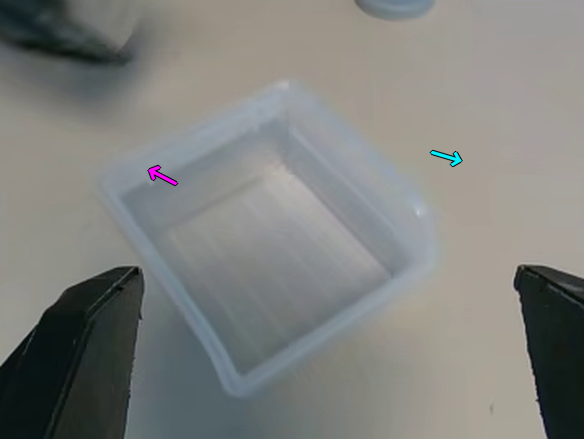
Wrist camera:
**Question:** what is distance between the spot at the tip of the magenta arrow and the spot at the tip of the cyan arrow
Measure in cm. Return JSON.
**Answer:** {"estimate_cm": 14.9}

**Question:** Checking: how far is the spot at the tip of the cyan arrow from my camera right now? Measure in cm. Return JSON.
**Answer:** {"estimate_cm": 31.9}

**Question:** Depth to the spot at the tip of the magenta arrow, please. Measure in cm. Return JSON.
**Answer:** {"estimate_cm": 30.1}

